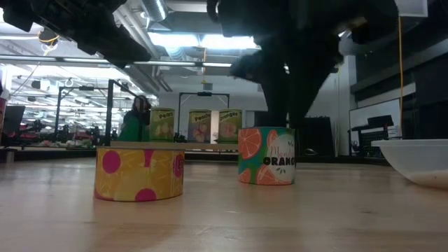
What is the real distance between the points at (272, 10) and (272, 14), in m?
0.004
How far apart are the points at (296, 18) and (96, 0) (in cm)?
28.4
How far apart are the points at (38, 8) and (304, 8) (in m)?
0.276
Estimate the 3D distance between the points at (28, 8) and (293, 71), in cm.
28.4
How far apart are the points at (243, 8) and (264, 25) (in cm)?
4.4
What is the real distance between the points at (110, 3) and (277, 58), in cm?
27.3
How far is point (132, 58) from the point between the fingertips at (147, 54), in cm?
2.7
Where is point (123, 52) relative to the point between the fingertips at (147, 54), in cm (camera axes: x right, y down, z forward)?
-2.8, 0.2, -1.3
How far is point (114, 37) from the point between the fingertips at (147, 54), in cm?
4.6
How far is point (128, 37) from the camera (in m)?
0.312
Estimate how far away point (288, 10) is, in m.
0.215
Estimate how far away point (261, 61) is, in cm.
26.1
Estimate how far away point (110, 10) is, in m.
0.357
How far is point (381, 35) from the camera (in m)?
0.189
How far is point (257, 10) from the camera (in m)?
0.204
